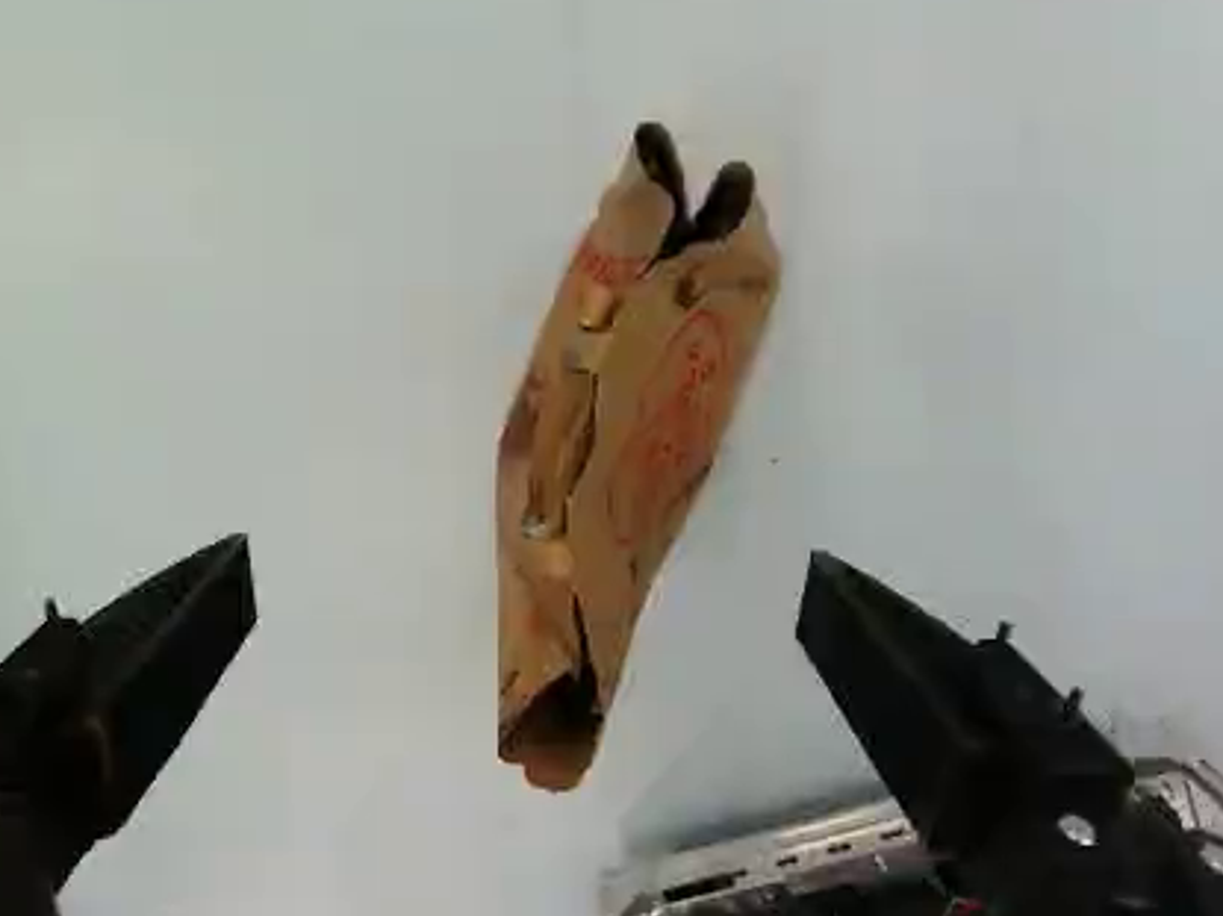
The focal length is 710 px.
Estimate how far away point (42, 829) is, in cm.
10.6
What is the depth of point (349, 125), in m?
0.715
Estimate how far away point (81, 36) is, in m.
0.745
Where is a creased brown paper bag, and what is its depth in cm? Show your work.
Location: (652, 328)
Edges: (498, 728), (696, 214)
Span in the image = √((696 − 498)² + (728 − 214)²) = 551 px
True span ≈ 30.5 cm
Depth = focal length × true span / span in the image = 710 × 30.5 / 551 = 39.3 cm
